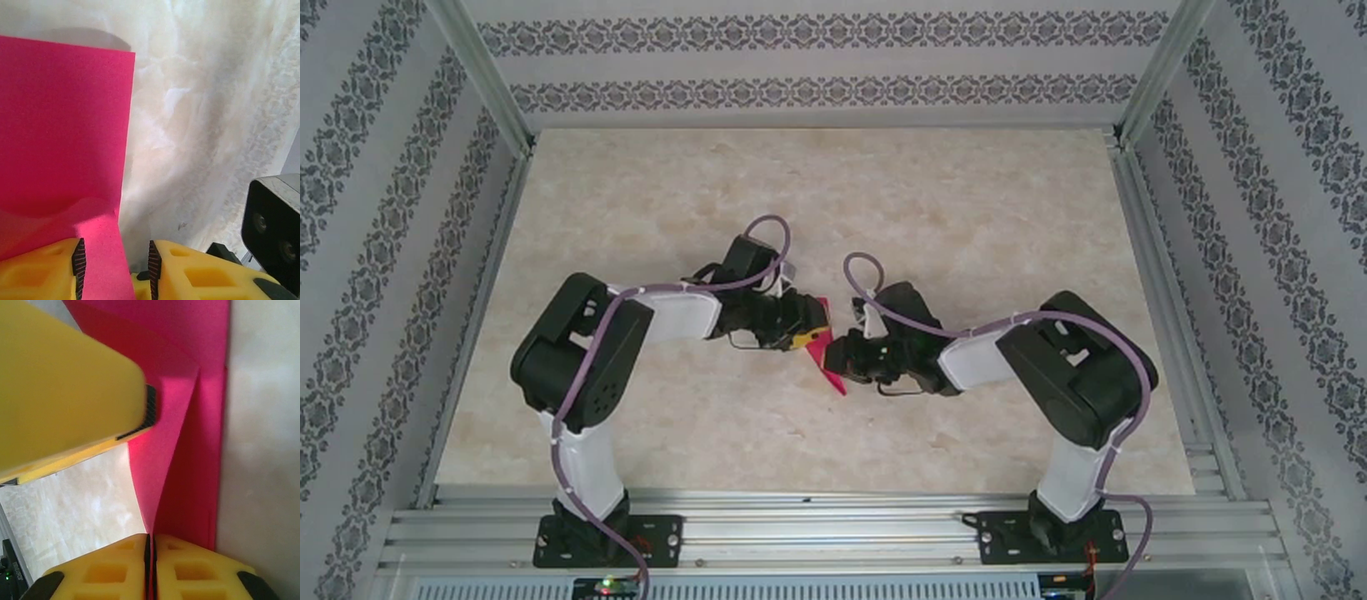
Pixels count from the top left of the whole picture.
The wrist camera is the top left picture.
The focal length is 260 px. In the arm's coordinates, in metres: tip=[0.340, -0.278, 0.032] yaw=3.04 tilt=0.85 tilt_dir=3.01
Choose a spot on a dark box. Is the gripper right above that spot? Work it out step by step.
Dark box: at (283, 230)
Spot straight below the gripper: (100, 239)
Gap right in the image ≈ 0.057 m
Gap up in the image ≈ -0.002 m
Image right, in the arm's axes = (cos(yaw), sin(yaw)) = (cos(3.04), sin(3.04)) = (-0.995, 0.101)
Image up, in the arm's axes = (-sin(yaw), cos(yaw)) = (-0.101, -0.995)
Move = gap right × image right + gap up × image up = 0.057 × (-0.995, 0.101) + (-0.002) × (-0.101, -0.995) = (-0.057, 0.008) m
Goal = tip + move = (0.340, -0.278) + (-0.057, 0.008) = (0.283, -0.270) m
Length of the move = √((-0.057)² + 0.008²) = 0.058 m
Lined up (within 0.02 m)? 0.058 ≥ 0.02, so no
